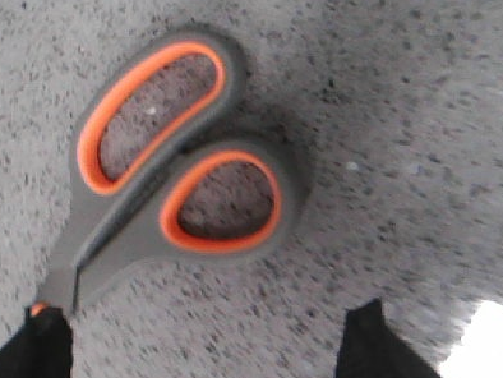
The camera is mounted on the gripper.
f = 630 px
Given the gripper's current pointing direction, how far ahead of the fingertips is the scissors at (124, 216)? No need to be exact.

Around 0.09 metres to go.

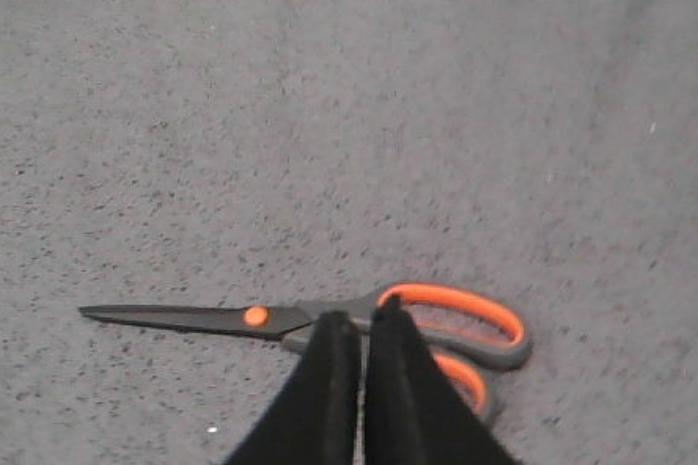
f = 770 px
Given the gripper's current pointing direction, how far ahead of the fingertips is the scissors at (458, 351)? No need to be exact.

Around 0.18 metres to go.

